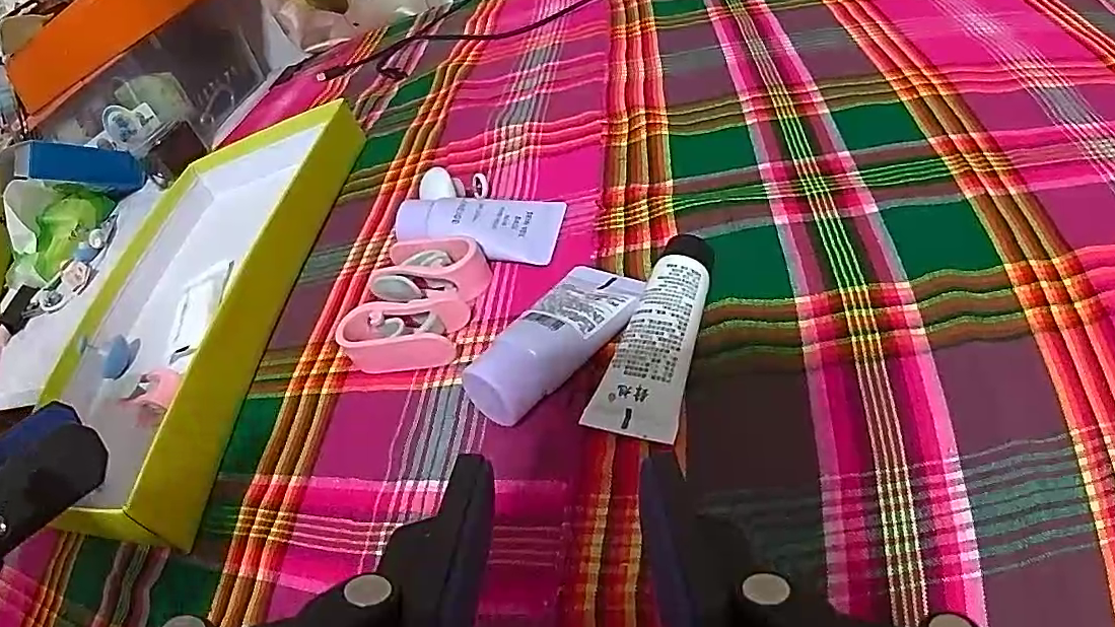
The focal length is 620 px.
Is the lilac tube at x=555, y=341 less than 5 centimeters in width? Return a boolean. true
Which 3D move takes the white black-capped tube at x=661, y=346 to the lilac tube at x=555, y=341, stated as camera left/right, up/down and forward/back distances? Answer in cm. 3.1 centimeters left, 0.1 centimeters up, 0.5 centimeters forward
